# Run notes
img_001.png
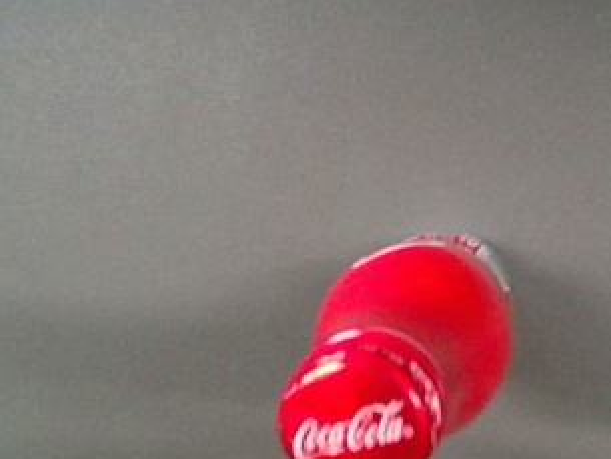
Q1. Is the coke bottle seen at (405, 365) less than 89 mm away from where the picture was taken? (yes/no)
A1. No

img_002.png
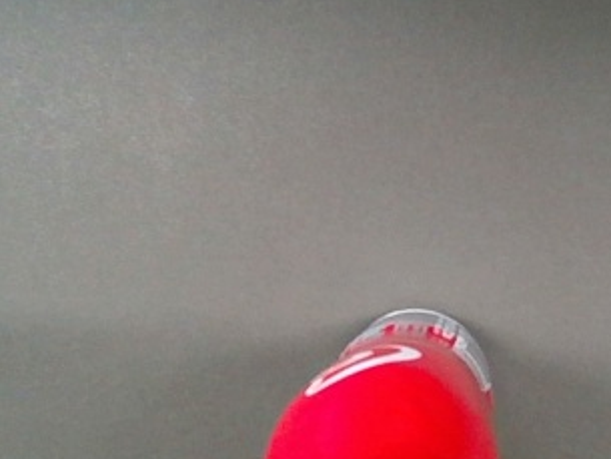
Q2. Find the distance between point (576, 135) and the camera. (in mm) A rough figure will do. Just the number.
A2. 260

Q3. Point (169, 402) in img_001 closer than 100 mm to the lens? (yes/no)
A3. No

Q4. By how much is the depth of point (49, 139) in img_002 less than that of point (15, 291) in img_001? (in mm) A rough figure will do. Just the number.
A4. 51

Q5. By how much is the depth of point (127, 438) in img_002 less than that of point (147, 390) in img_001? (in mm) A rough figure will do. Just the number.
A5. 45

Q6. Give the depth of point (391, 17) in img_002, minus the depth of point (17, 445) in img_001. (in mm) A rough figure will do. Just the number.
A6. -74

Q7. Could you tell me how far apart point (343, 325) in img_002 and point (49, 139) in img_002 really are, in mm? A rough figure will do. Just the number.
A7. 125

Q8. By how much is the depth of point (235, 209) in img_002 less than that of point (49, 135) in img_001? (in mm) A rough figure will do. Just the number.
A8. 56

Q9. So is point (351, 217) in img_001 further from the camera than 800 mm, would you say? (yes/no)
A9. No

